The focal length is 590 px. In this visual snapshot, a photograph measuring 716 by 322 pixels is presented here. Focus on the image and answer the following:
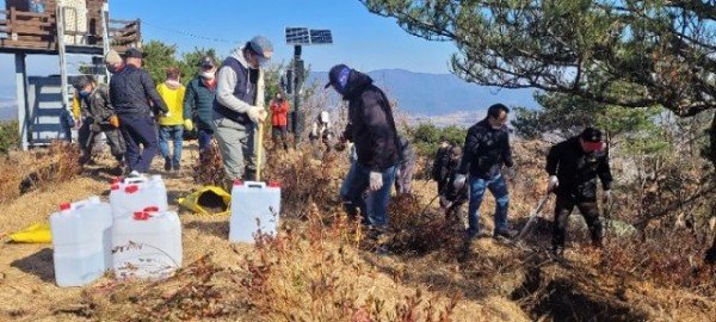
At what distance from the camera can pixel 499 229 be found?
21.4ft

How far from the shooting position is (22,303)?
3.69 metres

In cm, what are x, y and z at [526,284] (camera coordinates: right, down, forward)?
(157, 115, 546)

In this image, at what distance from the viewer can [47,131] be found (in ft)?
54.1

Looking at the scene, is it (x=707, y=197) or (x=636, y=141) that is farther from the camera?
(x=636, y=141)

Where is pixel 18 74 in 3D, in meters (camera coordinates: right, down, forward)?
(-9.23, -2.35, 15.95)

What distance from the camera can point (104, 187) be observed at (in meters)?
7.17

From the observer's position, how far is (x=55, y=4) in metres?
14.7

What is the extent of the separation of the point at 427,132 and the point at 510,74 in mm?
13247

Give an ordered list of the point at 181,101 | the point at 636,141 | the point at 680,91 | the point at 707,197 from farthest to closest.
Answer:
1. the point at 636,141
2. the point at 181,101
3. the point at 707,197
4. the point at 680,91

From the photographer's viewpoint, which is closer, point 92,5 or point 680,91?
point 680,91

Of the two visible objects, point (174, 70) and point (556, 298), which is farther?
point (174, 70)

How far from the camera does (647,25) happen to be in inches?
168

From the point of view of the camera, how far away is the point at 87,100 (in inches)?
302

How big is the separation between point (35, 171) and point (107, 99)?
1498mm

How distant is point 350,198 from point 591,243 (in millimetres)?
2650

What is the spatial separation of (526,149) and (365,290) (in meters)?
16.2

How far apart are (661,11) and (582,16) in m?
0.54

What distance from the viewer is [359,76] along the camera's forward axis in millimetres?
4641

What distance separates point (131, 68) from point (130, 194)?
230cm

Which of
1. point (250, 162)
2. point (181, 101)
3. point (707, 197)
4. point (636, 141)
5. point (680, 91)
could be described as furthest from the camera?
point (636, 141)

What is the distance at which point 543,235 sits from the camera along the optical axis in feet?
27.6

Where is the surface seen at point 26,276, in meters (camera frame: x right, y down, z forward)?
(-2.37, 0.82, 4.20)
